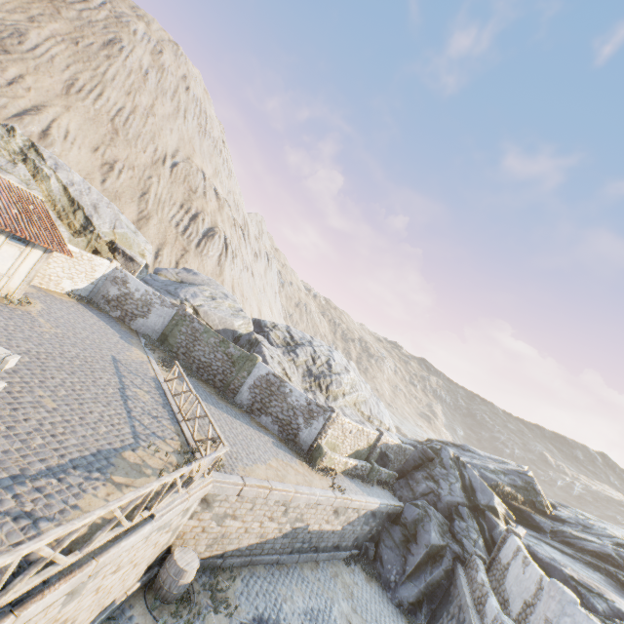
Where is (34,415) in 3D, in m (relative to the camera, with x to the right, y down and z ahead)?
(-7.53, 2.82, 8.47)

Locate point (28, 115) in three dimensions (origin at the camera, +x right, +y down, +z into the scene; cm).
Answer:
(-3157, -2190, 3478)

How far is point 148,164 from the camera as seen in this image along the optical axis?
4972 cm

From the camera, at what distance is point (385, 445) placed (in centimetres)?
2334

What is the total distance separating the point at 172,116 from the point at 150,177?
22.5 m

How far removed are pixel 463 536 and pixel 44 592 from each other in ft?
66.7

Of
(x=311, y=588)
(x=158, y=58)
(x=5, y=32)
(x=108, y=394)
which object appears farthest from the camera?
(x=158, y=58)

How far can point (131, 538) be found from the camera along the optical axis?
6801 mm

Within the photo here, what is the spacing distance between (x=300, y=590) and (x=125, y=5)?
323ft

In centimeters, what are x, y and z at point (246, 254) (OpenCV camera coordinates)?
(-1388, -1203, 6581)

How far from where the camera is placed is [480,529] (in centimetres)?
1897

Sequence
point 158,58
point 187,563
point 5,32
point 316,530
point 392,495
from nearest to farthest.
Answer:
1. point 187,563
2. point 316,530
3. point 392,495
4. point 5,32
5. point 158,58

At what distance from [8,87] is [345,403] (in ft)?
166

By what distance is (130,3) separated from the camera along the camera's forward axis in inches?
2621

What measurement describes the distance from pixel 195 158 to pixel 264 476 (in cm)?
6758

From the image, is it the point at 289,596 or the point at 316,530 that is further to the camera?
the point at 316,530

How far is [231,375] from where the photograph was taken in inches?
787

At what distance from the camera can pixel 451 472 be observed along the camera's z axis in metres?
21.7

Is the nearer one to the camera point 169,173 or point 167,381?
point 167,381

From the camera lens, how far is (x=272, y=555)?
1366cm

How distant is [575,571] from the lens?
17.8 meters

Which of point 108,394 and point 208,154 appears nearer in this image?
point 108,394

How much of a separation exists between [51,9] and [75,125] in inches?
915
